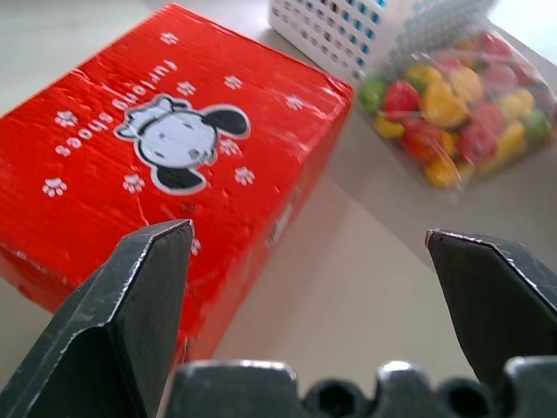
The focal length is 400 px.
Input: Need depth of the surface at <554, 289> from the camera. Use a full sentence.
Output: The surface at <554, 289> has a depth from the camera of 6.3 cm.
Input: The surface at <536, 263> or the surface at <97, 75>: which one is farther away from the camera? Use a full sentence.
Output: As for the surface at <536, 263> and the surface at <97, 75>, the farther away is the surface at <97, 75>.
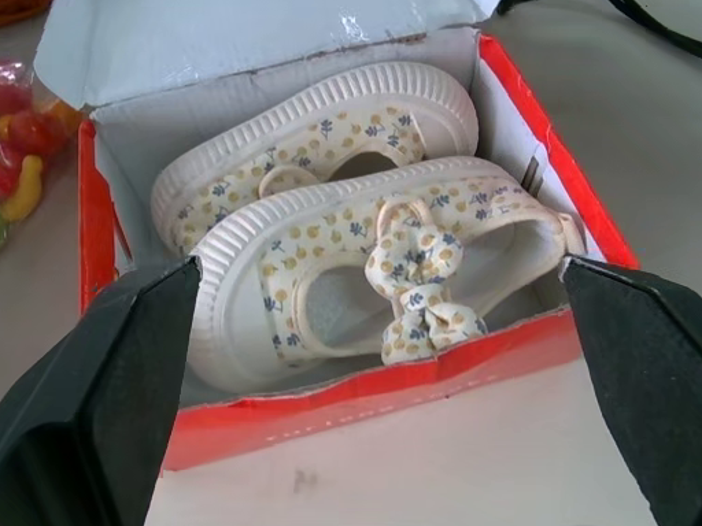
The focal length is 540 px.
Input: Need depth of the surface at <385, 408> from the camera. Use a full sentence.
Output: The surface at <385, 408> has a depth from the camera of 23.2 cm.
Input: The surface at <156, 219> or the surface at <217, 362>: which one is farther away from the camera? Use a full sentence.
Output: As for the surface at <156, 219> and the surface at <217, 362>, the farther away is the surface at <156, 219>.
